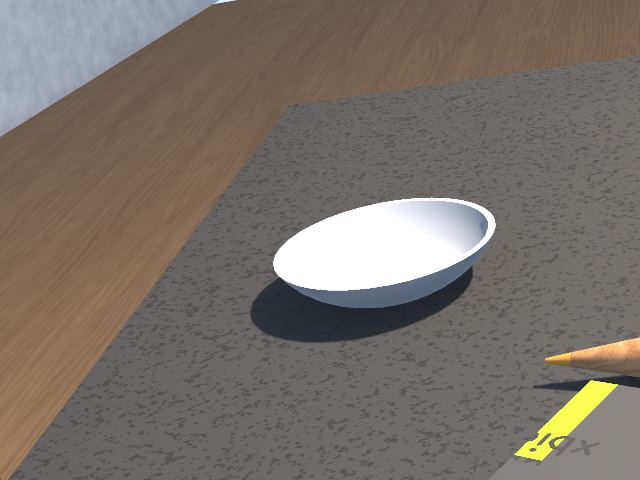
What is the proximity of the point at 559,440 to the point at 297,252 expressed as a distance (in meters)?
0.24

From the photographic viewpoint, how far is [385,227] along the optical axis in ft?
2.05

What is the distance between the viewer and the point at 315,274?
1.971 feet

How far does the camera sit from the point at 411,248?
0.61 meters

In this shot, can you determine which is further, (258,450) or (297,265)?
(297,265)

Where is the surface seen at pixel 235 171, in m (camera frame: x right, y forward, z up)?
(-0.202, 3.359, 0.164)

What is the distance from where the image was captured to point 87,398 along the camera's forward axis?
0.55 m

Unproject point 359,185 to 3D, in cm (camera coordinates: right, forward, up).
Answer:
(2.0, 71.9, 2.8)

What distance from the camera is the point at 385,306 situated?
1.852 ft

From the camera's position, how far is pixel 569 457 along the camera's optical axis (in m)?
0.38

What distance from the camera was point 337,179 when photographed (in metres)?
0.73

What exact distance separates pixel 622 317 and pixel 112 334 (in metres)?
2.13

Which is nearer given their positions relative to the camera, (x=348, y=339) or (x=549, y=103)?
(x=348, y=339)

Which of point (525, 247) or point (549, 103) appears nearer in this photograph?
point (525, 247)

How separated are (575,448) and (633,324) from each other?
0.472ft

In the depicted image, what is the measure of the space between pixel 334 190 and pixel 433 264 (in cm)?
13.8

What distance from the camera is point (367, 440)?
0.47m

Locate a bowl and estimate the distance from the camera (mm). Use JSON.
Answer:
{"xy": [386, 251], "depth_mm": 616}
